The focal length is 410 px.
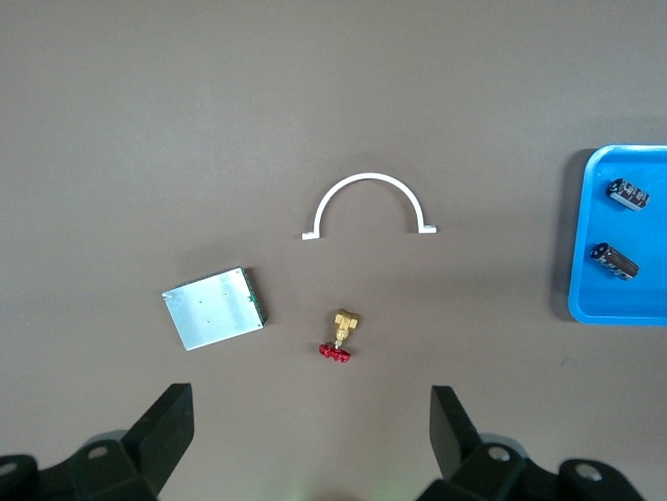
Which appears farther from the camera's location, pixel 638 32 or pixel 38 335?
pixel 38 335

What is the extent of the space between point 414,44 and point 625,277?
1.510 feet

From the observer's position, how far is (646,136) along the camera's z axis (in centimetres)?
58.2

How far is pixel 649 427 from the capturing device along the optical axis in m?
0.665

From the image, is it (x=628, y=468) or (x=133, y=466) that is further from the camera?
(x=628, y=468)

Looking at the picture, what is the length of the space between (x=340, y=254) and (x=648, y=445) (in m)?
0.608

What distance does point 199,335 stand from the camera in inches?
24.49

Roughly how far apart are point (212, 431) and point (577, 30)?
83.8cm

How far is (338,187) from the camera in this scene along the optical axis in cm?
59.2

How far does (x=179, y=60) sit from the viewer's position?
1.912ft

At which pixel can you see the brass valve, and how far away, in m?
(340, 335), 0.626 m

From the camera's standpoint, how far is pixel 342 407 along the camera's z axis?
0.676m

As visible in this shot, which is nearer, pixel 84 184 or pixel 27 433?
pixel 84 184

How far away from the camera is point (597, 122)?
58.0 cm

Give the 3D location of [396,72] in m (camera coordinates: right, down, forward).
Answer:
(0.086, -0.261, 0.576)

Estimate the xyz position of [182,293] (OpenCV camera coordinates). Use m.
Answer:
(-0.233, 0.059, 0.611)

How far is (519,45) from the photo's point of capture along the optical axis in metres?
0.565

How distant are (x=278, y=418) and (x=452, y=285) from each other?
14.38 inches
